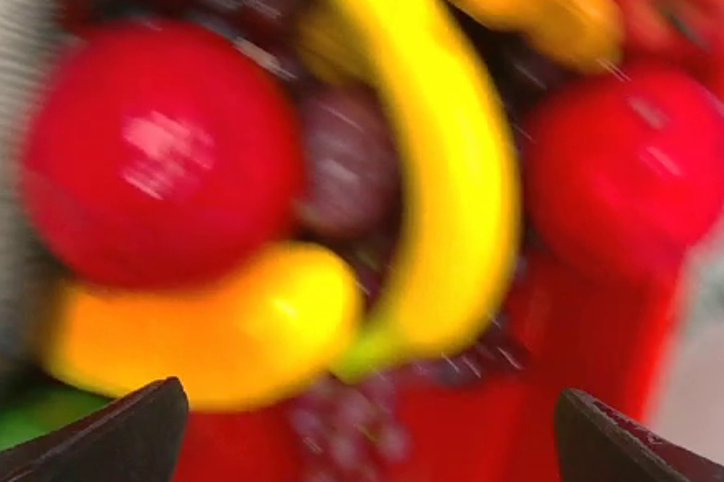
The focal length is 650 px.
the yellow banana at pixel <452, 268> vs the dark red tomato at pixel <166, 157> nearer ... the dark red tomato
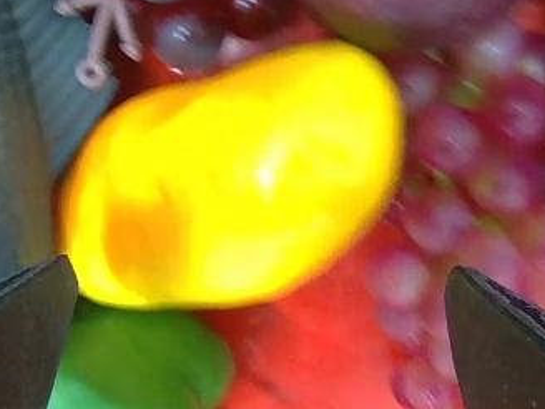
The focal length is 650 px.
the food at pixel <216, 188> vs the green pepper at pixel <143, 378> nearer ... the food
